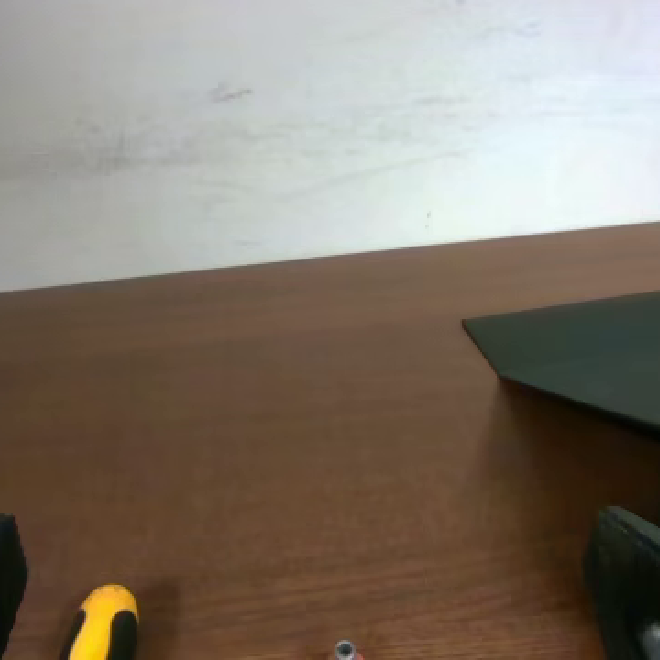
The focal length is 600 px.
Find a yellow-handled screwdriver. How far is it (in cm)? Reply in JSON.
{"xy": [96, 629], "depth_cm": 23.8}
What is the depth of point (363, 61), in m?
0.549
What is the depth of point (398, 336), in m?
0.480
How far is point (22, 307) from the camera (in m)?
0.592
